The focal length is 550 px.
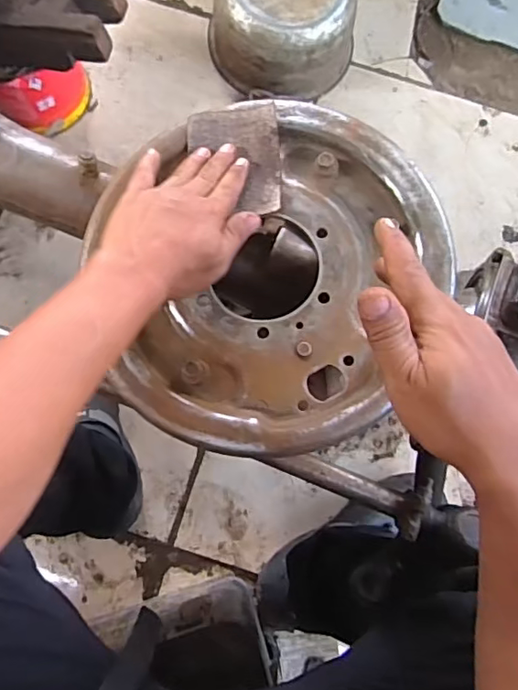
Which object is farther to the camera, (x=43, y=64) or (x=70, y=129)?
(x=70, y=129)

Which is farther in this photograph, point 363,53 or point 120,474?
point 363,53

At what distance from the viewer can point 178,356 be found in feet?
1.465

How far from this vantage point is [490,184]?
85.1 centimetres

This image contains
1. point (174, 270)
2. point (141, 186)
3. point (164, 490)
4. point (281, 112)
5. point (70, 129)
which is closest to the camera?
point (174, 270)

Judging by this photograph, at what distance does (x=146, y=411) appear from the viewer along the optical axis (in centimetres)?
42.8

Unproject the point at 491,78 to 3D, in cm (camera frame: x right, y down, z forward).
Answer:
(37.9, -43.6, 90.0)

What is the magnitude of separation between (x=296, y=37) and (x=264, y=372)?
0.561 meters

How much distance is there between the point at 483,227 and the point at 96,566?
742mm

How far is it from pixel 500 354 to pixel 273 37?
0.648m

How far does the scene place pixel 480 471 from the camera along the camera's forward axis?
281 millimetres

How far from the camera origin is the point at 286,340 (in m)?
0.442

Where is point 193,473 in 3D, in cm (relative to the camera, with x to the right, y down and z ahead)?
(-9.1, 17.9, 76.5)

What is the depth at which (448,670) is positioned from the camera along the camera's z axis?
35.6 centimetres

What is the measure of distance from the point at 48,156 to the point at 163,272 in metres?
0.199

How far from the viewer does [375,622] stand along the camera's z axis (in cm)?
42.9

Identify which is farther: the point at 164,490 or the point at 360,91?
the point at 360,91

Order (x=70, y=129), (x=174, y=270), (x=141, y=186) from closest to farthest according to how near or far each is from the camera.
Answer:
(x=174, y=270), (x=141, y=186), (x=70, y=129)

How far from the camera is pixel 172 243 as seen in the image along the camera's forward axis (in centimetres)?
39.3

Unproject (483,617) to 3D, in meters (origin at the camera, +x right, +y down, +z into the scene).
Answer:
(0.124, 0.151, 0.304)

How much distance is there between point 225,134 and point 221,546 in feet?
1.731

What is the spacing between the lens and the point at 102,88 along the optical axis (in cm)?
86.5

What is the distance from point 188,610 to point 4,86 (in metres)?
0.696
